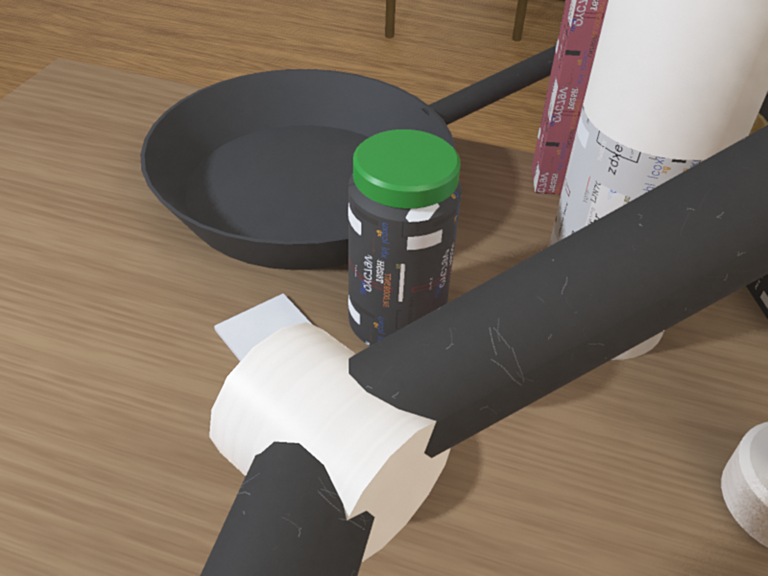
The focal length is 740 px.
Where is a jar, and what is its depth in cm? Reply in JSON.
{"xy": [400, 229], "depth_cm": 40.6}
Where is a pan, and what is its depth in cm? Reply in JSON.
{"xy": [292, 155], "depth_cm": 63.6}
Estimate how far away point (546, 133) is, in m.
0.579
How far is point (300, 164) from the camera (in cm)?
62.6
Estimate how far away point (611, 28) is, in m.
0.369
